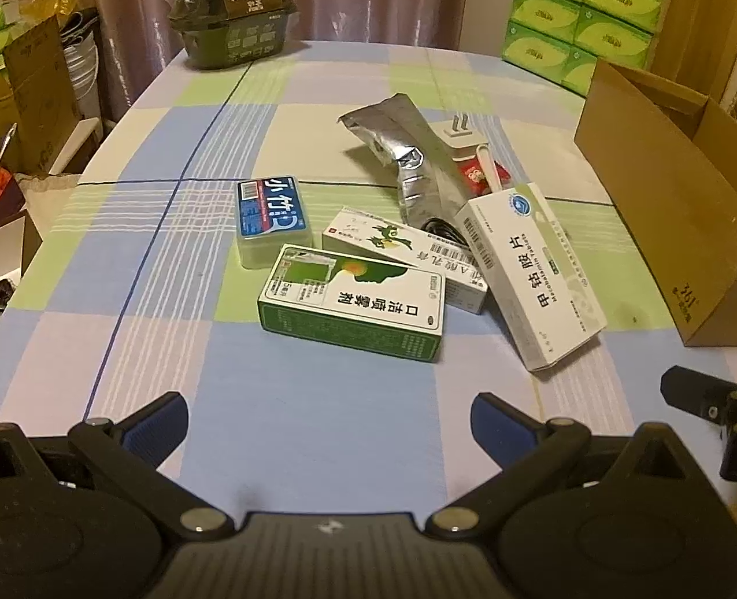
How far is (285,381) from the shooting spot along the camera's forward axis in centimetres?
25.9

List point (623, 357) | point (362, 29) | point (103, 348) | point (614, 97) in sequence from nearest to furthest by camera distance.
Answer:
point (103, 348) < point (623, 357) < point (614, 97) < point (362, 29)

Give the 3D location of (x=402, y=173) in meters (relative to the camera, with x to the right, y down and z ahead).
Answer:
(0.029, -0.103, 0.343)

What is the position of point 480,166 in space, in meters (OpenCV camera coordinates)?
(0.110, -0.128, 0.397)

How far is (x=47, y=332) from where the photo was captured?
0.848 ft

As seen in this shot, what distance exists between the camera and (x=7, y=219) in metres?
0.563

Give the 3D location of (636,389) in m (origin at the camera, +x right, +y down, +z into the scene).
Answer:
(0.201, 0.067, 0.273)

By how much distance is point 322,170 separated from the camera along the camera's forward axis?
0.410 metres

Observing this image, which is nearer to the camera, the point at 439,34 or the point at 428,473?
the point at 428,473

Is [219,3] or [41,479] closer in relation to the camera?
[41,479]

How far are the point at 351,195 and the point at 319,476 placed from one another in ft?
0.832

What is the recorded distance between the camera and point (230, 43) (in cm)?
53.6

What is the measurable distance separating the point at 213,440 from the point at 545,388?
21.3cm

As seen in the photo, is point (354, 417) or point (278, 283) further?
point (278, 283)

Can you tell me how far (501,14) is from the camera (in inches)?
39.19

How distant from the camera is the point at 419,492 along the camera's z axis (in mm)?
221

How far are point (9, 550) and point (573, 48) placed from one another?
826mm

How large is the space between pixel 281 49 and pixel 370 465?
66.8 cm

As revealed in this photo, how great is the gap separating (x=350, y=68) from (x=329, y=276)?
0.463m

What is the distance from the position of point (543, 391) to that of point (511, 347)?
3.9cm

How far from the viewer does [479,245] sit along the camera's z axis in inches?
11.10

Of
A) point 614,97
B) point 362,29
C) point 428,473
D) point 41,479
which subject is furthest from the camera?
point 362,29

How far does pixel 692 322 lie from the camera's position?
292 mm
